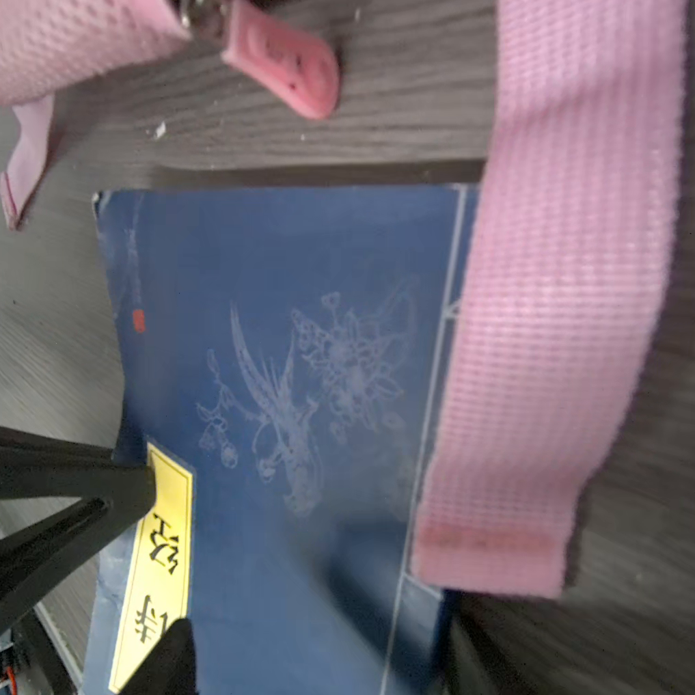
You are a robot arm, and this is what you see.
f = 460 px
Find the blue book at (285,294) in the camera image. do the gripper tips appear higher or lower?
lower

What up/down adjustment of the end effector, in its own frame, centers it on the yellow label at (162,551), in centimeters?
down by 3.5 centimeters

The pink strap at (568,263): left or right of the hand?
right

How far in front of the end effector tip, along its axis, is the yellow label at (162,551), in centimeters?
about 5.6 centimeters

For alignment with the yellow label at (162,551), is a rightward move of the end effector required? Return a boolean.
false

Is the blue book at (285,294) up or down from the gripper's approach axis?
up

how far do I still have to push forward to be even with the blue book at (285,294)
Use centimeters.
about 4.4 centimeters

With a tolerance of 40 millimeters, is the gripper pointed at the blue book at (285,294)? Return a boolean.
false

